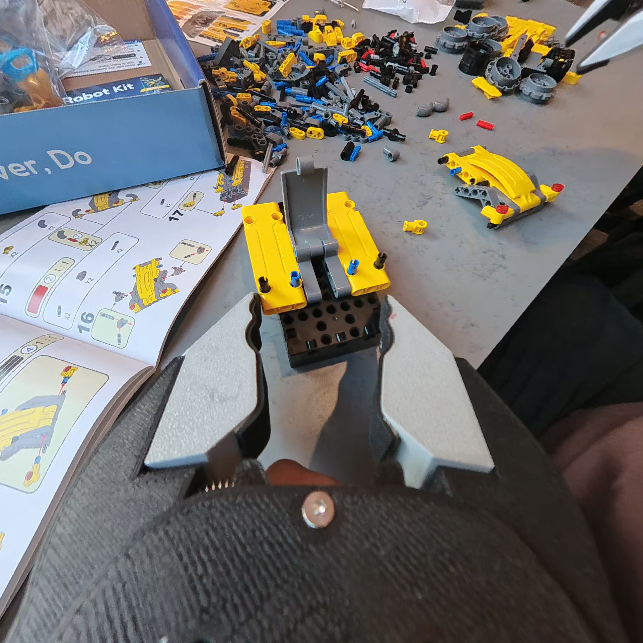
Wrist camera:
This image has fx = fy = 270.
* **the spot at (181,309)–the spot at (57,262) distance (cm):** 8.3
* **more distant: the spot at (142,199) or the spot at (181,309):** spot at (142,199)
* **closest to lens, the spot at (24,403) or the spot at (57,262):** spot at (24,403)
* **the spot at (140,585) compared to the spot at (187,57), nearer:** spot at (140,585)
